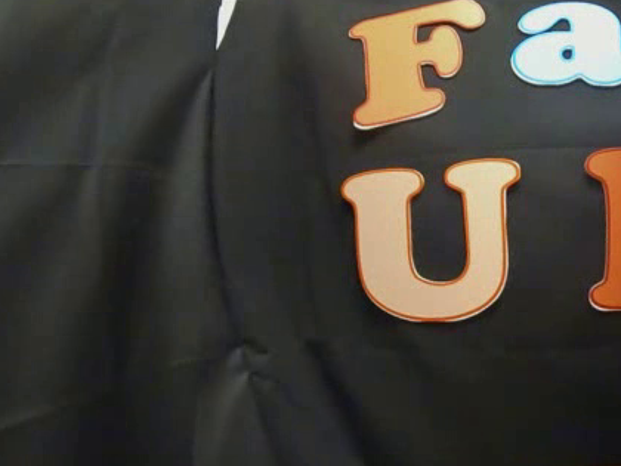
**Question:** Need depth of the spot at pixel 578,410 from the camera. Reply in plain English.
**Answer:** The spot at pixel 578,410 has a depth from the camera of 26.7 inches.

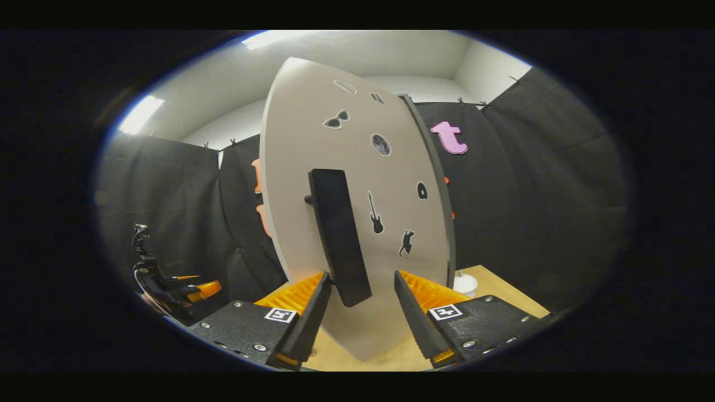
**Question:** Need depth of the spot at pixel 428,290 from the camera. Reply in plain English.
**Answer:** The spot at pixel 428,290 has a depth from the camera of 4.1 inches.

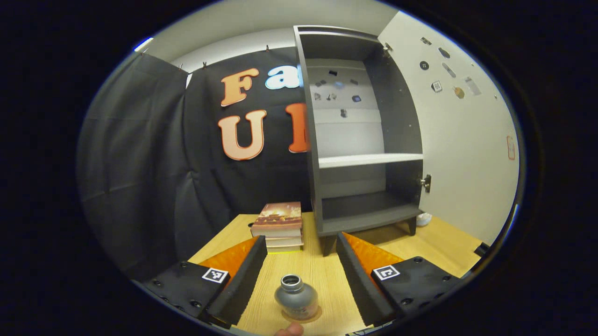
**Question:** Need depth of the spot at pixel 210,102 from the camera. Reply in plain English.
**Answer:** The spot at pixel 210,102 has a depth from the camera of 31.9 inches.

